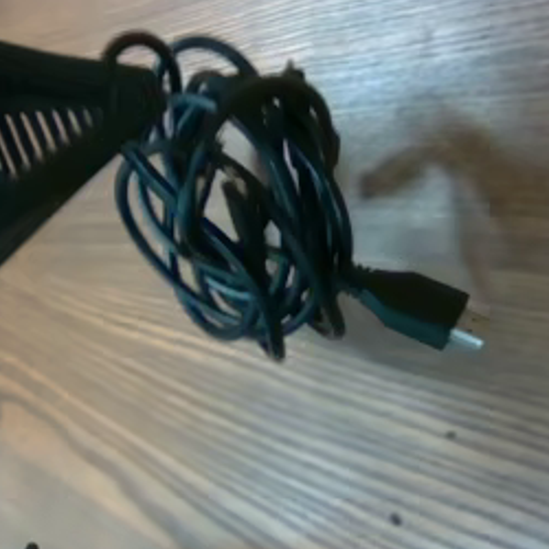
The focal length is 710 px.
The real width of the plug seen at (420, 308) is roughly 21 mm.
